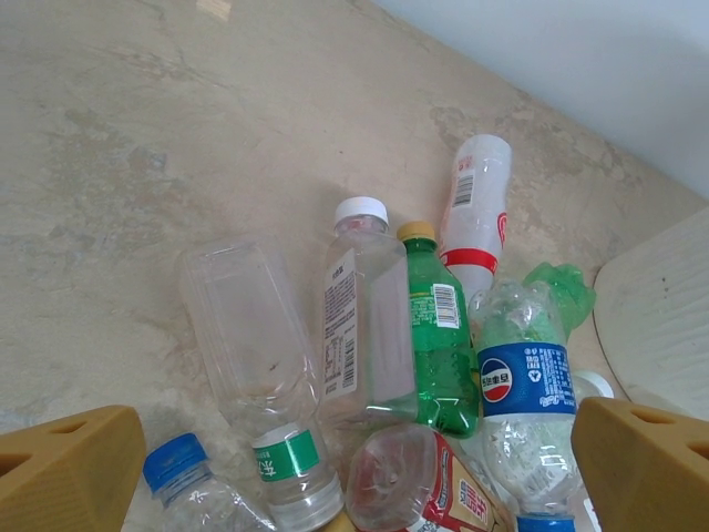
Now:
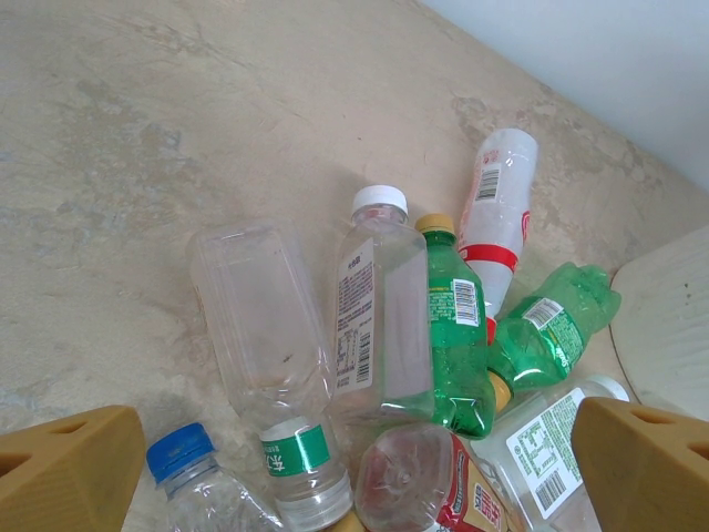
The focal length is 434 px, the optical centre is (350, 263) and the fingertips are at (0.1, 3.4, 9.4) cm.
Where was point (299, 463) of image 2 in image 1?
[289, 467]
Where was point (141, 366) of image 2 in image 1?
[135, 381]
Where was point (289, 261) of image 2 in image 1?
[272, 273]
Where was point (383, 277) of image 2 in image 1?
[366, 285]
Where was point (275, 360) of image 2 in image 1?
[262, 370]
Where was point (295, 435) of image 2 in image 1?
[284, 440]
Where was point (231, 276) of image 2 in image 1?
[217, 291]
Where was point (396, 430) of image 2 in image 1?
[383, 432]
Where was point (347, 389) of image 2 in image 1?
[334, 394]
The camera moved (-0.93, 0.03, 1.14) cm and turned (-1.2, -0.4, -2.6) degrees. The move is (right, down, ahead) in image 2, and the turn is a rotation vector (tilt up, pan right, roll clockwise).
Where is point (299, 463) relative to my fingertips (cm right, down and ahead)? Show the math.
Match in image 1: (289, 467)
Lens distortion: small, but the point shifts too little to triangulate reliably
Depth: about 21.8 cm
Right of the camera: about -2.6 cm
Down from the camera: about 10.2 cm
Offset = (right, down, depth) - fingertips = (-2.6, 10.2, 21.8) - (0.1, 3.4, 9.4) = (-2.7, 6.8, 12.4) cm
Between the fingers? no
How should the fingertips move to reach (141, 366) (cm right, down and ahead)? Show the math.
Match in image 1: (135, 381)
Lens distortion: small
With the camera's turn undone = (135, 381) rotated by (1.2, 0.4, 2.6) degrees = (135, 361)
Shift in x = 135 - 141 = -6 px, too small to triangulate
Depth: about 23.9 cm
Right of the camera = (x - centre x) * depth / focal length = (141 - 350) * 23.9 / 434 = -11.5 cm
Down from the camera = (y - centre y) * depth / focal length = (366 - 263) * 23.9 / 434 = 5.7 cm
Offset = (right, down, depth) - fingertips = (-11.5, 5.7, 23.9) - (0.1, 3.4, 9.4) = (-11.6, 2.3, 14.5) cm
Between the fingers? no
